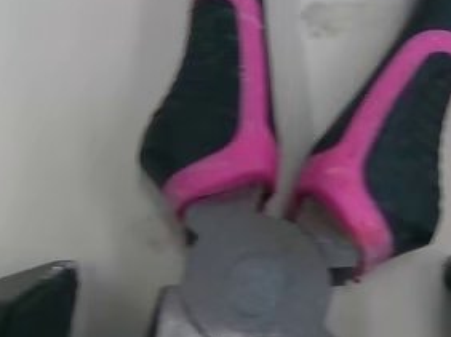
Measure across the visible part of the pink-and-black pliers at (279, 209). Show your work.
Actual span ≈ 4.1 cm
Endpoints: (153, 181), (427, 243)
Apparent span = √((427 − 153)² + (243 − 181)²) = 281 px
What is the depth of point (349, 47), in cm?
11.0
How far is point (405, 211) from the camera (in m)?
0.09
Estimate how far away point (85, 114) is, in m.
0.11
